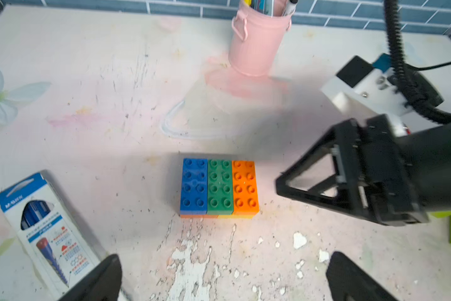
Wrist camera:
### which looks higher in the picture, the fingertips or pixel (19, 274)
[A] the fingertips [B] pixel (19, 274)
[A] the fingertips

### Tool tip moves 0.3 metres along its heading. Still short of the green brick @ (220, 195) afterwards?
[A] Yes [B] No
[B] No

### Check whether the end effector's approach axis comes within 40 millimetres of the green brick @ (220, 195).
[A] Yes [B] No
[B] No

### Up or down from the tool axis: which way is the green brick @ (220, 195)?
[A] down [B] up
[A] down

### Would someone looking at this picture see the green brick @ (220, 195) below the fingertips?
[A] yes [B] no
[B] no

